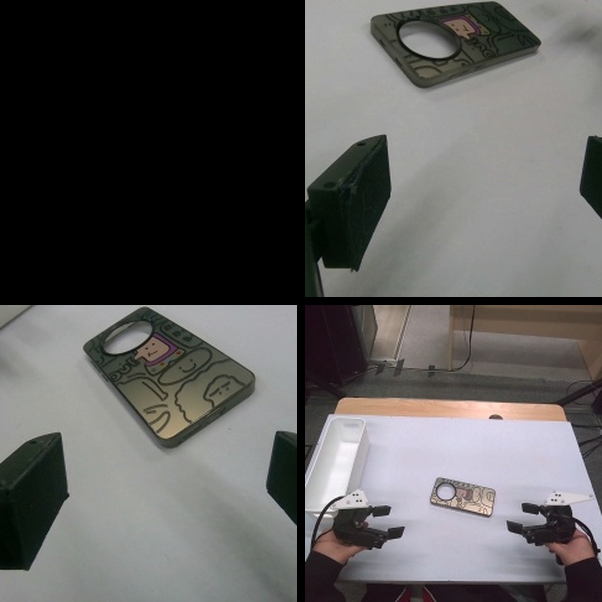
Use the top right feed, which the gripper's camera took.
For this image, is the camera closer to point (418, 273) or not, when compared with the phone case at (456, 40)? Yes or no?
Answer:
Yes
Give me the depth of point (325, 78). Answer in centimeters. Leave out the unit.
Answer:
18.8
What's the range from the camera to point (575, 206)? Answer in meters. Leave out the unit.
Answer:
0.190
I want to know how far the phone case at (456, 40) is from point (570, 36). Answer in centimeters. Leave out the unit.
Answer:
19.0
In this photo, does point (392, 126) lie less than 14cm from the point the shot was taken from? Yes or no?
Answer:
No
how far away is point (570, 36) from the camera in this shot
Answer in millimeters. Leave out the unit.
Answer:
348
